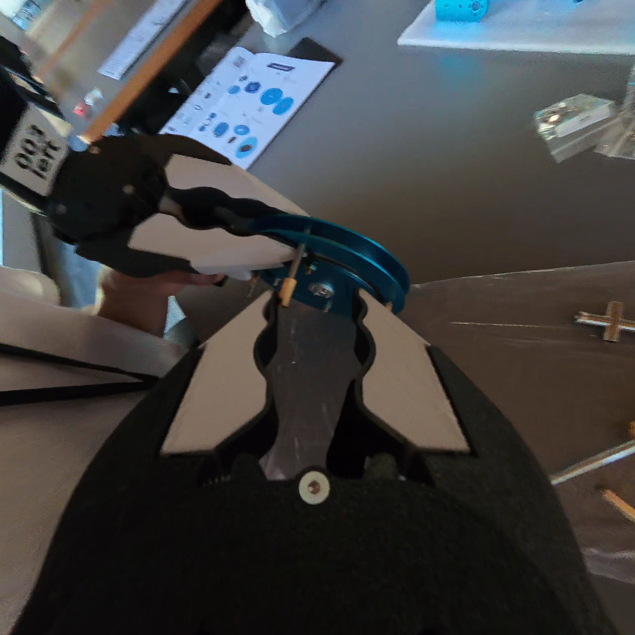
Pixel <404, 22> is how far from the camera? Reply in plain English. Looking through the camera, pixel <404, 22> is about 13.6 inches away.
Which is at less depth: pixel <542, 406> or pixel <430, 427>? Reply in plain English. When pixel <542, 406> and pixel <430, 427> are compared by distance to the camera, the closer is pixel <430, 427>.
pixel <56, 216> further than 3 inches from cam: Yes
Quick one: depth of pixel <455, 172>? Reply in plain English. The distance from the camera to pixel <455, 172> comes out to 9.6 inches.
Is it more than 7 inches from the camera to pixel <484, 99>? Yes
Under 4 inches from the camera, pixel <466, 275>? No
